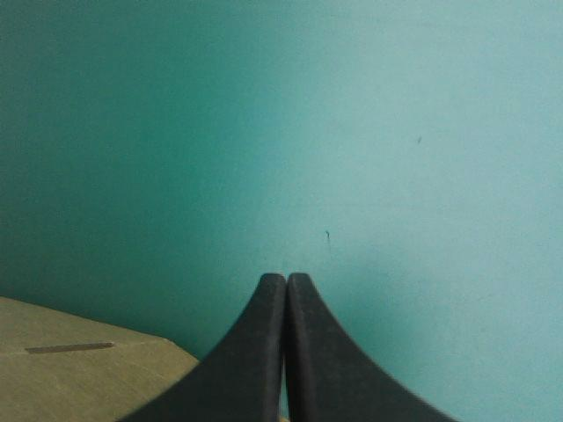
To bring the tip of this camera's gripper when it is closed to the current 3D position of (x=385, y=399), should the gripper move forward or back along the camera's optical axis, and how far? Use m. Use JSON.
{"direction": "back", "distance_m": 0.057}

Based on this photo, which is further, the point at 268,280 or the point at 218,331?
the point at 218,331

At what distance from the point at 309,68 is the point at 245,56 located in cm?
5.1

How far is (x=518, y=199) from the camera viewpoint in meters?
0.279

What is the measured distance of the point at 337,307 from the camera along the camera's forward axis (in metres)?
0.285

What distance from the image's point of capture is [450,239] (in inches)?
11.07

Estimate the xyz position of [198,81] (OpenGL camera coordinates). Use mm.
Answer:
(-64, 86, -341)

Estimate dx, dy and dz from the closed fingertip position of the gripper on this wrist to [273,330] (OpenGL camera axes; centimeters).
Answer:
(-0.3, 0.4, 3.4)

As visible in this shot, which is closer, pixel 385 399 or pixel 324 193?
pixel 385 399

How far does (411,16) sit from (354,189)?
0.137m

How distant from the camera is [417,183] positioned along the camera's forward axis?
0.963ft

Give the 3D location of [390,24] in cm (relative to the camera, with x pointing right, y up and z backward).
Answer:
(8.1, 12.3, -32.4)

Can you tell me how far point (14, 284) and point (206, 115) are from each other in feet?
0.631

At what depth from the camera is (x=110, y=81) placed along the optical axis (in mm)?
354

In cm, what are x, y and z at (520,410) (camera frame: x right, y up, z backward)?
(13.8, -12.6, -25.2)

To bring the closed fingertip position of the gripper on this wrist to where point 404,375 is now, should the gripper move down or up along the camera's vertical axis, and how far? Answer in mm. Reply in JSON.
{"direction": "down", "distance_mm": 81}

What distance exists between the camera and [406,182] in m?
0.295

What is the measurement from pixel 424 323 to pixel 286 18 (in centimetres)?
24.3

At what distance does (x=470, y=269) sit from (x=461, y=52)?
152 mm

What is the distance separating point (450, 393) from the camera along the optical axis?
0.854 ft

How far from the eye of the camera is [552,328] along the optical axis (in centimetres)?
25.8

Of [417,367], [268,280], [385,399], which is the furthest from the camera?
[417,367]

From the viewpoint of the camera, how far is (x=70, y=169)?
13.52 inches

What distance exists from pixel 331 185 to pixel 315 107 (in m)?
0.061

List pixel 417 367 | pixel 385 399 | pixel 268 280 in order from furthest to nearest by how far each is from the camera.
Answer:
pixel 417 367, pixel 268 280, pixel 385 399

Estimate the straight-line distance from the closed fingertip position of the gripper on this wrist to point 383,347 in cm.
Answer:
17.7

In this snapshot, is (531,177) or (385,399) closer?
(385,399)
